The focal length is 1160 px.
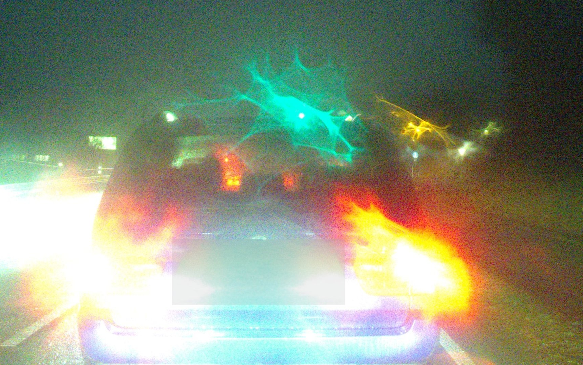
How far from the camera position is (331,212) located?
5325 mm

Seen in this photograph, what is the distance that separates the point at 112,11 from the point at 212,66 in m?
0.50

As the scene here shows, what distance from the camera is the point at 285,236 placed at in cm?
530

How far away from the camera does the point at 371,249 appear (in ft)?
17.4

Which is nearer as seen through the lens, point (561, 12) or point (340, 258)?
point (340, 258)

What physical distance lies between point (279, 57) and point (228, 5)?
0.33m

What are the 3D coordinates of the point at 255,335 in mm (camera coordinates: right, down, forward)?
(-161, 689, 5263)

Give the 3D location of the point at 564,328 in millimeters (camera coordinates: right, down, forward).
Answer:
(2271, 1209, 9680)

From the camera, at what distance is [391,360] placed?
5264 millimetres

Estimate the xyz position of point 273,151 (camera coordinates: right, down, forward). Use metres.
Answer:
(-0.09, -0.14, 5.53)

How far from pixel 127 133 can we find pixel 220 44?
62 centimetres

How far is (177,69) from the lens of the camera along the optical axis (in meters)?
5.35

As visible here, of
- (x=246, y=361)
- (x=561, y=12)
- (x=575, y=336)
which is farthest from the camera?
(x=561, y=12)

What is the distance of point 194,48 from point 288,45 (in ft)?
1.47

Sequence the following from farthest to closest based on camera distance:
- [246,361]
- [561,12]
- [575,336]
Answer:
[561,12] → [575,336] → [246,361]

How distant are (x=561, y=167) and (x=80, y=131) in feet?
106

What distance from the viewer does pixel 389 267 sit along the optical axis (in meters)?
5.33

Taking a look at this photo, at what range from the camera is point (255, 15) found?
17.3 feet

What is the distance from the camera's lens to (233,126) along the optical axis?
18.3ft

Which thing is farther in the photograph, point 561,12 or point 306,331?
point 561,12

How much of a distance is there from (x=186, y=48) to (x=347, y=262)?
1206 millimetres

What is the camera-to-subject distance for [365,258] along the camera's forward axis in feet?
17.5

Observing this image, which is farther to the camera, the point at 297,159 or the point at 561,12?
the point at 561,12
